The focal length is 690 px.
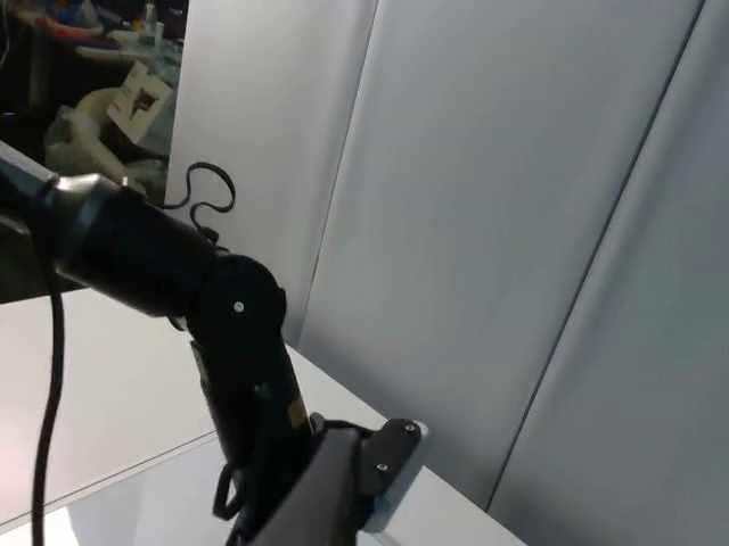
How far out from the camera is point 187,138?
1.23m

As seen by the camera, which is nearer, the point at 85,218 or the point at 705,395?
the point at 85,218

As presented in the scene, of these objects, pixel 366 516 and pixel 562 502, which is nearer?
pixel 366 516

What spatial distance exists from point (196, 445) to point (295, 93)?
0.53 meters

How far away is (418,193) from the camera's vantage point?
90.9 centimetres

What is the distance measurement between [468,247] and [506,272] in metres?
0.06

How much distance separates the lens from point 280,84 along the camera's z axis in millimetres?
1049

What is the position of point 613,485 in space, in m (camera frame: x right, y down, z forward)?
(0.283, 0.218, 0.794)

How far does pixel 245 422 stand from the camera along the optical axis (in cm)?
39.7

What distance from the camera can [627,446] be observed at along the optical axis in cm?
77.4

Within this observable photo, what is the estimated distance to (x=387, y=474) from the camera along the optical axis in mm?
412

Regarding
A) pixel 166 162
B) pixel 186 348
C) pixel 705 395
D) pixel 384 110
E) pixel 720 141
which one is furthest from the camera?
pixel 166 162

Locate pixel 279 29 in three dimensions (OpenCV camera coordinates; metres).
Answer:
(-0.124, -0.391, 1.032)

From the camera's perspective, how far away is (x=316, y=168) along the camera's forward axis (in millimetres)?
1029

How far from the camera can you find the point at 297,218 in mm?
1075

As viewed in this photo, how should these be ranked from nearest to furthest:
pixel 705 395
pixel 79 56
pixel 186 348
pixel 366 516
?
pixel 366 516 → pixel 705 395 → pixel 186 348 → pixel 79 56

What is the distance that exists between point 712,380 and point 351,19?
2.067 ft

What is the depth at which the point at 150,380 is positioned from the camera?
2.950ft

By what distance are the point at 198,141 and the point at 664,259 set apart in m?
0.81

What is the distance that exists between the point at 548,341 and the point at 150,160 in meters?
1.60

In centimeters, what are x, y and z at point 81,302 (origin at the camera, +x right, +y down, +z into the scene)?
(-41.2, 1.3, 102.3)

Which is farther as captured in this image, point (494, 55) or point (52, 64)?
point (52, 64)

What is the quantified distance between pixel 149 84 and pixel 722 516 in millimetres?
1978
